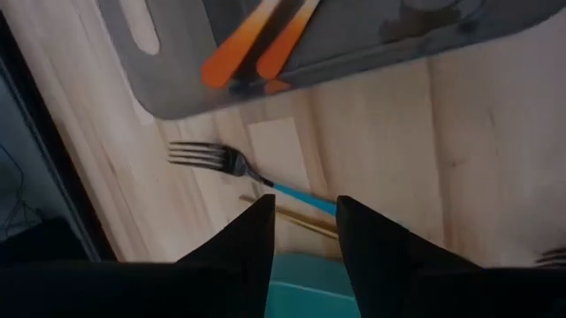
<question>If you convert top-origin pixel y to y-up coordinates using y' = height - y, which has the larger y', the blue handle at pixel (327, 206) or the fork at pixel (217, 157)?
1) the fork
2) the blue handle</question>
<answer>1) the fork</answer>
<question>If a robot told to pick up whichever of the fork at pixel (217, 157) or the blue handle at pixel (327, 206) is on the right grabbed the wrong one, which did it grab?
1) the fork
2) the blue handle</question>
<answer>1) the fork</answer>
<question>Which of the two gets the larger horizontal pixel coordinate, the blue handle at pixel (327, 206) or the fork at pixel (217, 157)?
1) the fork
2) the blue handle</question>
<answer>2) the blue handle</answer>
